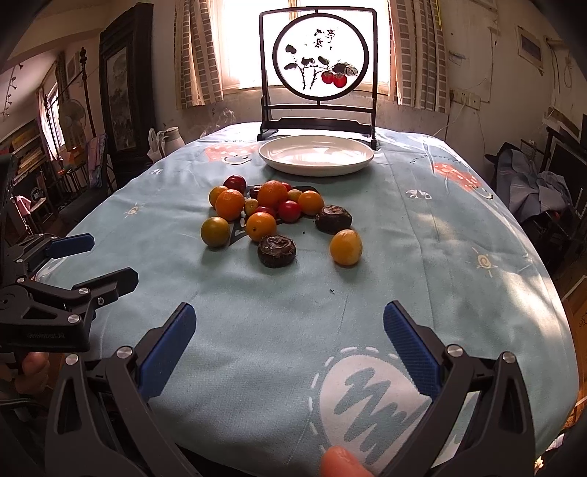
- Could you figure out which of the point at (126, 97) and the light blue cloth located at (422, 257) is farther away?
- The point at (126, 97).
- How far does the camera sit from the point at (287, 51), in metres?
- Approximately 0.524 metres.
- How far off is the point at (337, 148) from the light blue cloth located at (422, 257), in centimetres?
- Approximately 40.6 centimetres.
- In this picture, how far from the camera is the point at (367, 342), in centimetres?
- Approximately 16.4 centimetres.
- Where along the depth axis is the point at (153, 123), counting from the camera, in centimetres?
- Approximately 133.7 centimetres.
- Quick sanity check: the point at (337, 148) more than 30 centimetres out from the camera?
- Yes.
